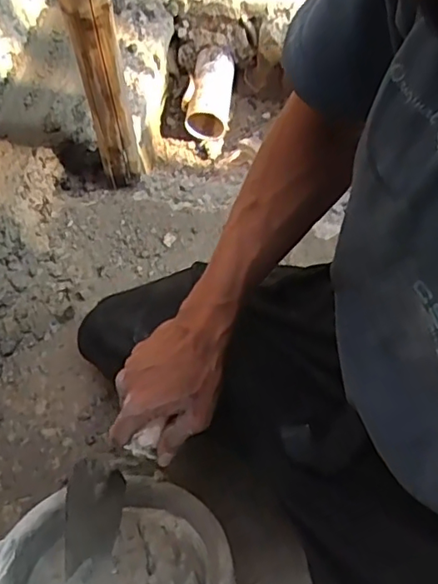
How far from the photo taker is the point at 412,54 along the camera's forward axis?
0.925 ft

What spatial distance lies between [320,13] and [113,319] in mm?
461

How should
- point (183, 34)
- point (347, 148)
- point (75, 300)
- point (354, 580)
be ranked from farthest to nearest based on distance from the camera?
point (183, 34) > point (75, 300) > point (347, 148) > point (354, 580)

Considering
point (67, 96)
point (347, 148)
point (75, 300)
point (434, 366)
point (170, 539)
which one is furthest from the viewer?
point (67, 96)

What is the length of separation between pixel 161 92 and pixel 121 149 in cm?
38.0

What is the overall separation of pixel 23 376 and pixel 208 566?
38.7 cm

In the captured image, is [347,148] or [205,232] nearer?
[347,148]

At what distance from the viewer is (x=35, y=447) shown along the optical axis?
0.778m

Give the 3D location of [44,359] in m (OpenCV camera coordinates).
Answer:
(-0.256, 0.099, 0.840)

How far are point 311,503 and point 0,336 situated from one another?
1.830 feet

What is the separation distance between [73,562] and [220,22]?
3.730ft

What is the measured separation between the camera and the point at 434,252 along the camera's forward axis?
33.1 cm

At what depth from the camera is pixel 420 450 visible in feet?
1.278

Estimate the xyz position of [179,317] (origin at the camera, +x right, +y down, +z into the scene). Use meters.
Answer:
(-0.035, 0.023, 0.505)

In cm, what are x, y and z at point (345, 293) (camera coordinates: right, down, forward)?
(10.2, 0.1, 48.1)

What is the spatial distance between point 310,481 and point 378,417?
0.078 metres

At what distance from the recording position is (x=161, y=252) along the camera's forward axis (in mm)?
922

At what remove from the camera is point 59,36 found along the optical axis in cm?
108.9

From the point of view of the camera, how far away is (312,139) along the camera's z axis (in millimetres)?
461

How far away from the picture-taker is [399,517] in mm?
437

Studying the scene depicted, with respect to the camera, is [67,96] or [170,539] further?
[67,96]

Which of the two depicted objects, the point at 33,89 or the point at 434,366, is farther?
the point at 33,89

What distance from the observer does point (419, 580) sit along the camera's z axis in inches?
16.28
